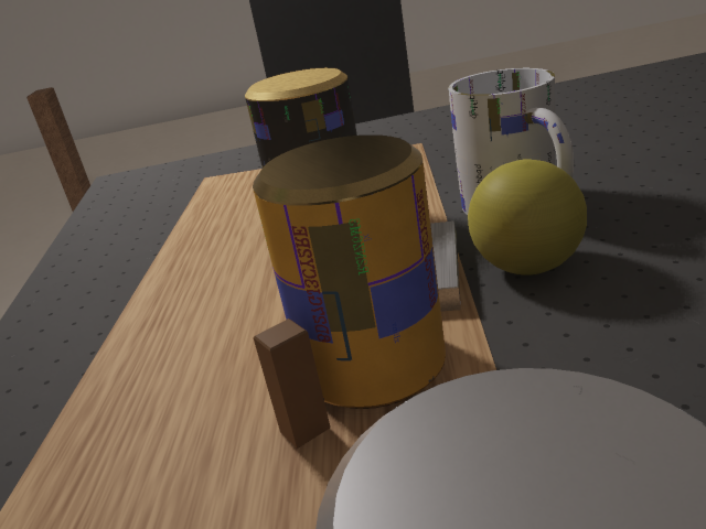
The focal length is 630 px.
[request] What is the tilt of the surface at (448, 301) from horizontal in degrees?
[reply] 90
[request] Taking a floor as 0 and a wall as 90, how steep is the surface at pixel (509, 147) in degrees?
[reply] 89
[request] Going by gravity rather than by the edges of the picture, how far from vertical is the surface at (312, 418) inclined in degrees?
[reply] 0
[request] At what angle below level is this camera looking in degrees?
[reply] 27
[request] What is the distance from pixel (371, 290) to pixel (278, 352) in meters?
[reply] 0.05
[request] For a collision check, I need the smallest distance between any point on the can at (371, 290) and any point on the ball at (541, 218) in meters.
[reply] 0.05
